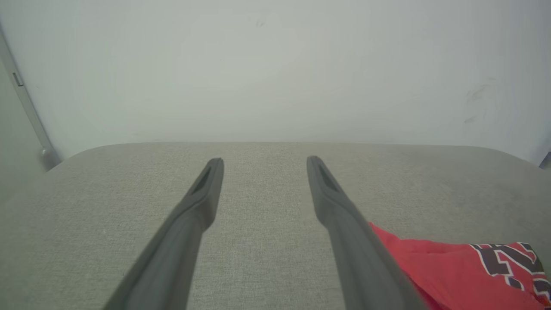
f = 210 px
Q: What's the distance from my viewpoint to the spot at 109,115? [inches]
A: about 24.3 in
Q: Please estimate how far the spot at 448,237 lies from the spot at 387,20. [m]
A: about 0.554 m
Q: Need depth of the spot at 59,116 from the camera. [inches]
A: about 24.0 in
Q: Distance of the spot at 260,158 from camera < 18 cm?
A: no
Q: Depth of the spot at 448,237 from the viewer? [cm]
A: about 26.2 cm
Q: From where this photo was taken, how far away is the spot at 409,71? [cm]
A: about 62.7 cm
